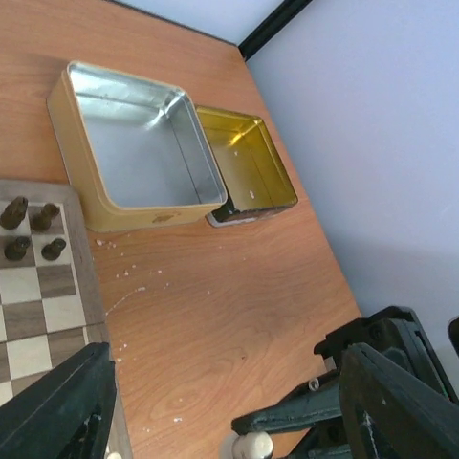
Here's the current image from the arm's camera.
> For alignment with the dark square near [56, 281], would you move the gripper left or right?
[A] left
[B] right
A
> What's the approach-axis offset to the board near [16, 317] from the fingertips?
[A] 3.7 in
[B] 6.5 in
B
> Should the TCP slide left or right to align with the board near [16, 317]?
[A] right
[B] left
B
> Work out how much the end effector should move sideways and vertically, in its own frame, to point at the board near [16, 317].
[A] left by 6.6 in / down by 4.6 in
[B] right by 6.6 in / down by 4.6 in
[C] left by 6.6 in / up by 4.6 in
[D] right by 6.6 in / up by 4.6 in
A
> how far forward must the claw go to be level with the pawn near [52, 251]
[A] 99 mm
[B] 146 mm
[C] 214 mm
C
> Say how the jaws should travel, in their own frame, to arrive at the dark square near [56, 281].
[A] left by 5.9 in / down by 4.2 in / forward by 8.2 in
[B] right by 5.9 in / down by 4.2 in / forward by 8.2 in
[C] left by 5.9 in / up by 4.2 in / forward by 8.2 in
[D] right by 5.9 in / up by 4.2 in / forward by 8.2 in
A
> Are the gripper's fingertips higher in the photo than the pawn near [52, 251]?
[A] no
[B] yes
A
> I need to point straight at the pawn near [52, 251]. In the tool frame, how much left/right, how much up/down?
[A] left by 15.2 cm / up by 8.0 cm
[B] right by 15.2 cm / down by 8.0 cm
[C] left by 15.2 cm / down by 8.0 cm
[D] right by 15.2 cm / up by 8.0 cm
C
